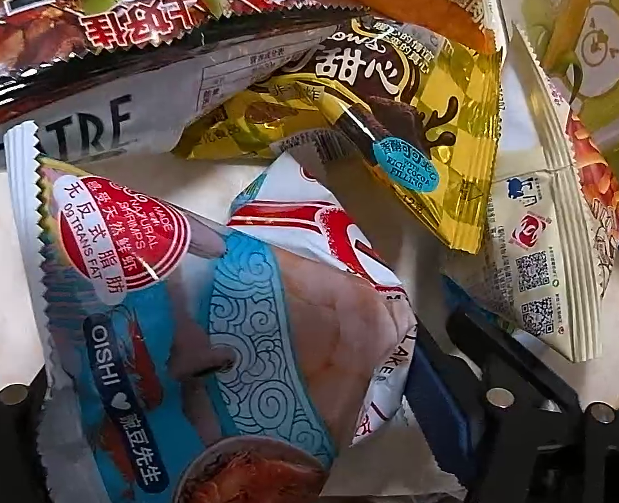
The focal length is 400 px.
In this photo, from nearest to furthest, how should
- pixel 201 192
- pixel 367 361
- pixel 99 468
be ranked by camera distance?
pixel 99 468 → pixel 367 361 → pixel 201 192

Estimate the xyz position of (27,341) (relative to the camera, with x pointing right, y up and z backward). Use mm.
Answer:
(-96, -34, -111)

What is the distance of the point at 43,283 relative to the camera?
6.3cm

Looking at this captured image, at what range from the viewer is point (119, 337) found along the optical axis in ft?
0.225

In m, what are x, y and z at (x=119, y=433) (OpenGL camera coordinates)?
(-0.037, -0.038, -0.067)

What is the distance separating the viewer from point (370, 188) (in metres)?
0.167

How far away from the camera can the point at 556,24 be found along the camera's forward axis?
16.7cm

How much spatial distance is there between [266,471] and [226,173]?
0.107 m

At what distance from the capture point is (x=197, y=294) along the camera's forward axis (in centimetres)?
7.6

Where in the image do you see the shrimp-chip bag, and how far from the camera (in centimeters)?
(156, 333), 7.2 centimeters

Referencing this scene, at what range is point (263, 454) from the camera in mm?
78

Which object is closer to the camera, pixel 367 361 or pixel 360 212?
pixel 367 361

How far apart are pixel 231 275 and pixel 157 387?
0.090ft

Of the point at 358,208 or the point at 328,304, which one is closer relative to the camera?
the point at 328,304

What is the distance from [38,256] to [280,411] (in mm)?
58

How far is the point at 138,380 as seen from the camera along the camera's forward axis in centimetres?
7.0

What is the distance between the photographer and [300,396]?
82mm

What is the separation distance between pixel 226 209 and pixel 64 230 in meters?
0.082
